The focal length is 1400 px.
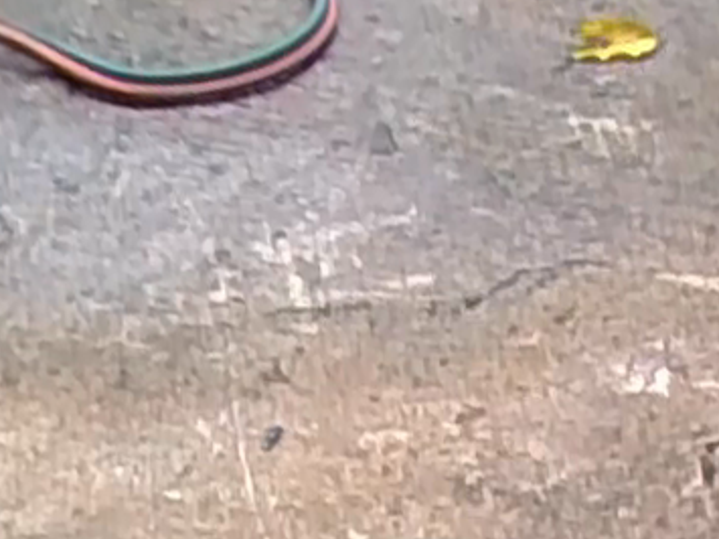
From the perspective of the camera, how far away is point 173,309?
0.97 m

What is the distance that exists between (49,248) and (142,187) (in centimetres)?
9.4

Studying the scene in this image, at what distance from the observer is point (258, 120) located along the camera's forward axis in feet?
3.83

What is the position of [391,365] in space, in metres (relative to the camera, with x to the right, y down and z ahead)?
(0.022, 0.064, 0.931)

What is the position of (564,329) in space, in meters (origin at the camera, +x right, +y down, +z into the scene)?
(0.143, 0.042, 0.967)

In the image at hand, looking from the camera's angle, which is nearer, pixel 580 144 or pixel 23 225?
pixel 23 225

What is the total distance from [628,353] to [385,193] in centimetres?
24.6

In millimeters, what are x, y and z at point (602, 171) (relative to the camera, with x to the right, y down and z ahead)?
(197, -79, 1131)

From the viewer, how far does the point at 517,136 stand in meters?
1.15

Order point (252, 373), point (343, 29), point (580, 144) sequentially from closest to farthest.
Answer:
point (252, 373) → point (580, 144) → point (343, 29)

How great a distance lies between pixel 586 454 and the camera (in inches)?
34.01

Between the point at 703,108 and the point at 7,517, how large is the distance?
699 millimetres

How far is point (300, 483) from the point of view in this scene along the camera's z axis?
85.2cm

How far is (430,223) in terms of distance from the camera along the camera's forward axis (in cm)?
105.8

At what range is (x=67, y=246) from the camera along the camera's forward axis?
3.379 ft

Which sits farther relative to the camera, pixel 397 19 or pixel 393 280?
pixel 397 19

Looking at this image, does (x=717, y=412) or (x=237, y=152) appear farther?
(x=237, y=152)

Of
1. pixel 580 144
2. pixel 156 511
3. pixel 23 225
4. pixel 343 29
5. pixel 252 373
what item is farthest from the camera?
pixel 343 29

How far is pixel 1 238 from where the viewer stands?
1035mm

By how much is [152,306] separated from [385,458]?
0.699 ft

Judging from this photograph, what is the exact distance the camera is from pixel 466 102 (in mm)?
1180

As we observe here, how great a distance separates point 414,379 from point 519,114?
340mm

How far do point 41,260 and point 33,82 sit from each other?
9.38 inches
